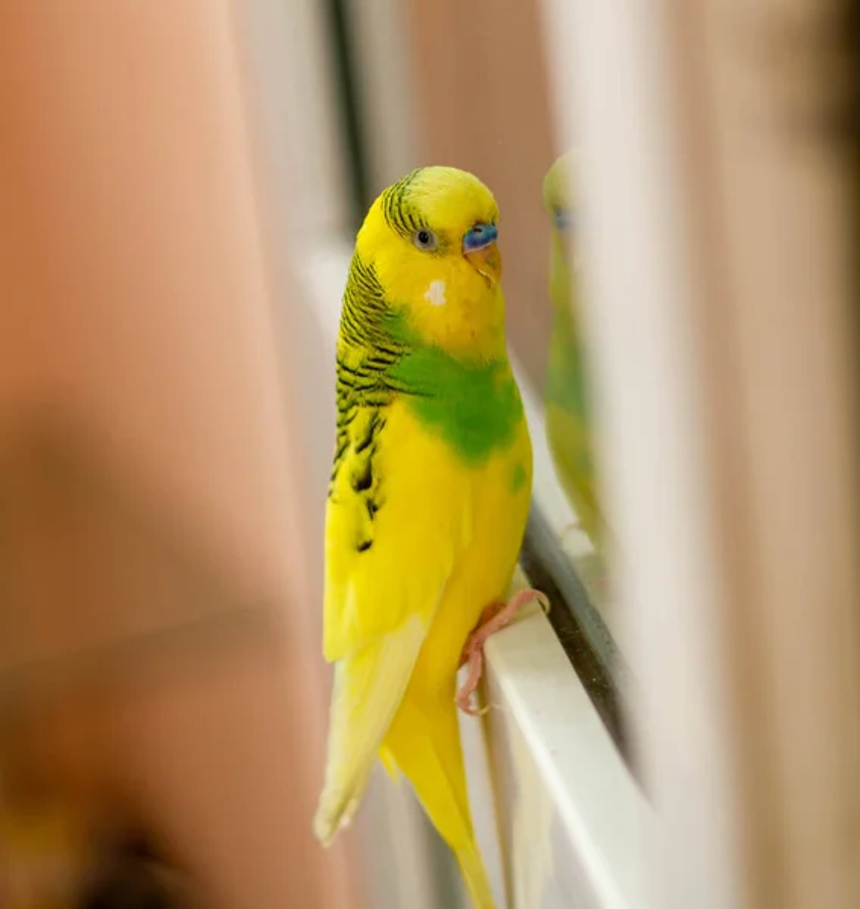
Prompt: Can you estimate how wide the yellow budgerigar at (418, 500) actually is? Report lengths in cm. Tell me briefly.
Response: It's about 4.5 centimetres across.

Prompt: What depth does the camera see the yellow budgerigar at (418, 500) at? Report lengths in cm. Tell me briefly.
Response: Depth: 40.8 centimetres.

